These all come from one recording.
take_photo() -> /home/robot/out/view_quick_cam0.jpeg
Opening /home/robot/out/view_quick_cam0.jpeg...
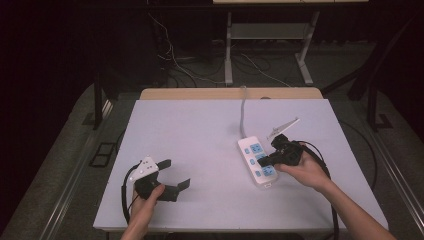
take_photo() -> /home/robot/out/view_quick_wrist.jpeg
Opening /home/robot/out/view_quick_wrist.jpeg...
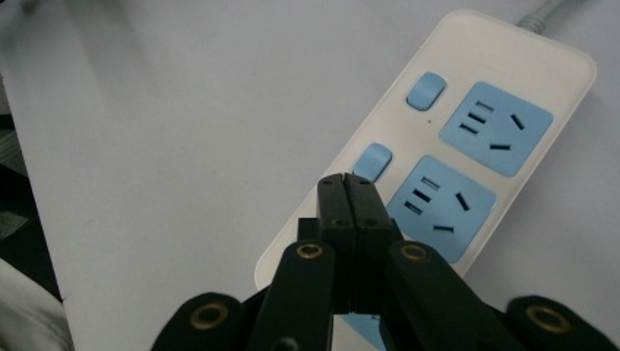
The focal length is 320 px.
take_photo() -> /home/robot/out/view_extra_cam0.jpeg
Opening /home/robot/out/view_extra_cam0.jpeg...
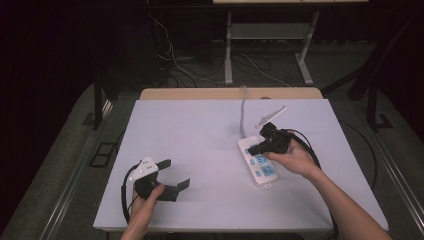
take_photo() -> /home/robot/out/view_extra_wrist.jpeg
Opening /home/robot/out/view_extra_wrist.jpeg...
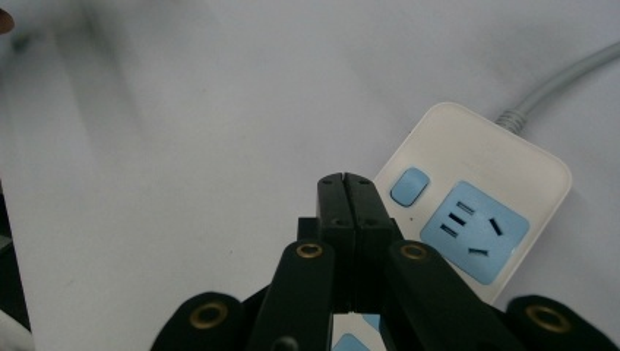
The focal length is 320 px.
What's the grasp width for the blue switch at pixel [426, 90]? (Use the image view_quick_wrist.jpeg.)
0.4 in
